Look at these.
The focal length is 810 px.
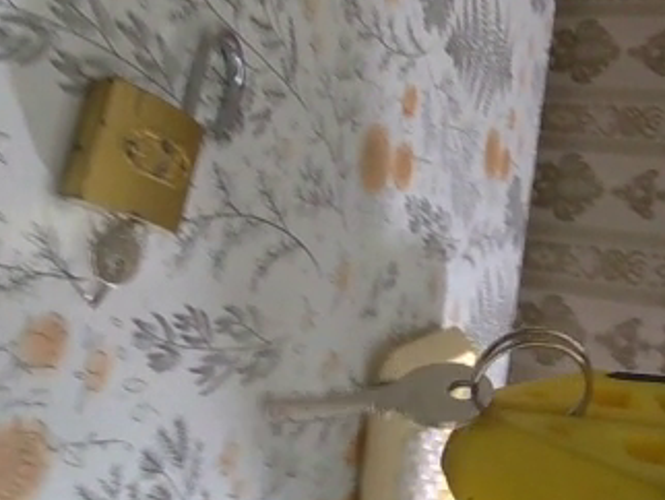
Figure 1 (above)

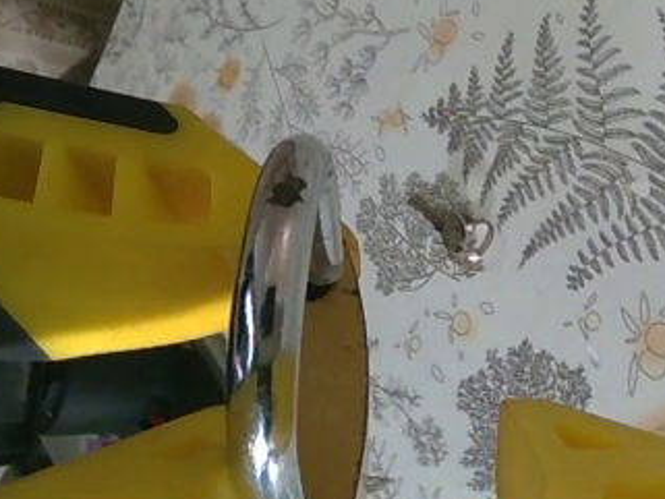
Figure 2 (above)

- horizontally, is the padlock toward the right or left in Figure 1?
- left
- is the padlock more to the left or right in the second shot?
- right
